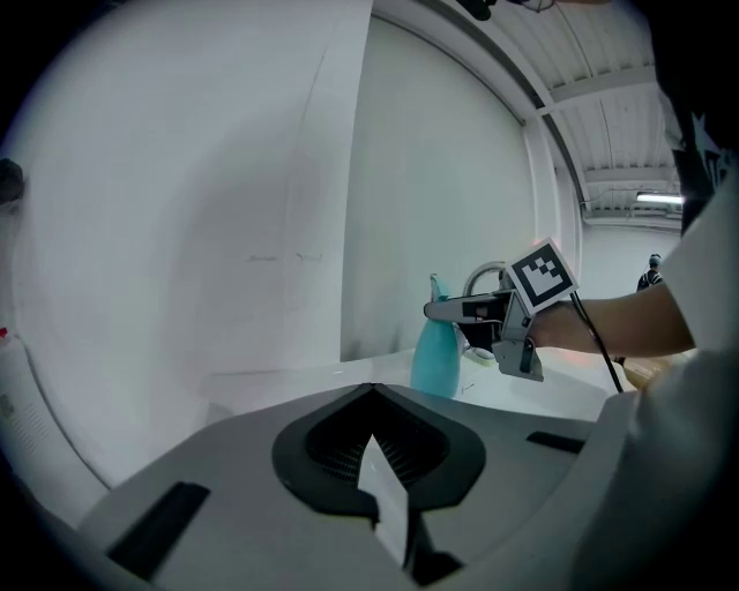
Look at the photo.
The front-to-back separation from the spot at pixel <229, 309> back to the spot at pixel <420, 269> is 0.33 m.
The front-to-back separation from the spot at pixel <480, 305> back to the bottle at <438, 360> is 0.06 m.
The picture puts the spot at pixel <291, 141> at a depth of 0.22 m.
